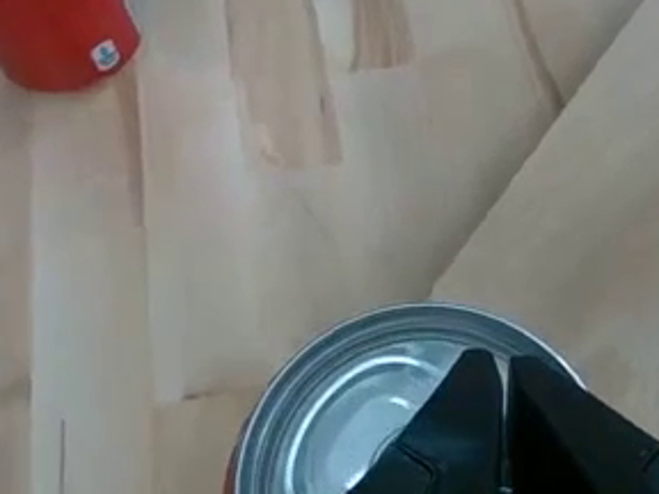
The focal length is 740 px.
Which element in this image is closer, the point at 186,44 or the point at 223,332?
the point at 223,332

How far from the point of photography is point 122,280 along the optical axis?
31.8 centimetres

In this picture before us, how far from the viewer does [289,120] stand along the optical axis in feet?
1.136

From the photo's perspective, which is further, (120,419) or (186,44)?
(186,44)

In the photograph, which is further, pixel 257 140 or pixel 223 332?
pixel 257 140

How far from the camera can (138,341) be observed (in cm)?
30.4

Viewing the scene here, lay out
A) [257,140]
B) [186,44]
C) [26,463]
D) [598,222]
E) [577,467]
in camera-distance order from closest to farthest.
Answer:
[577,467] < [598,222] < [26,463] < [257,140] < [186,44]

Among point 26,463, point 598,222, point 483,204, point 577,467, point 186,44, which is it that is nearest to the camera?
point 577,467

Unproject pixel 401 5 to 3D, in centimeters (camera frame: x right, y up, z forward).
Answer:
(3.7, 12.0, 37.3)

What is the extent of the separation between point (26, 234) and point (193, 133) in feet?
0.265

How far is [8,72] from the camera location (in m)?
0.354

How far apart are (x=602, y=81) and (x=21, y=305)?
247mm

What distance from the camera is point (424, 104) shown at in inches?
13.49

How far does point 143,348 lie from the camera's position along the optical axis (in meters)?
0.303

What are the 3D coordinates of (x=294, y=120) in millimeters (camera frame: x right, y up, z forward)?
(-14, 57, 346)

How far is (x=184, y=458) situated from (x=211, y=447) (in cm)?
1.0

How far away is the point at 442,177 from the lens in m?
0.324

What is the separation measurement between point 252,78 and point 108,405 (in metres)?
0.160

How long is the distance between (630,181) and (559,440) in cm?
21.0

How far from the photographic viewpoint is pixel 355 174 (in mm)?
329

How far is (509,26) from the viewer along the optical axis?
35.9cm

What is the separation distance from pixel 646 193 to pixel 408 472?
22.1 centimetres

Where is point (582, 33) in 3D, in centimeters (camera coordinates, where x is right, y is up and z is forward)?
(12.4, 10.5, 35.3)
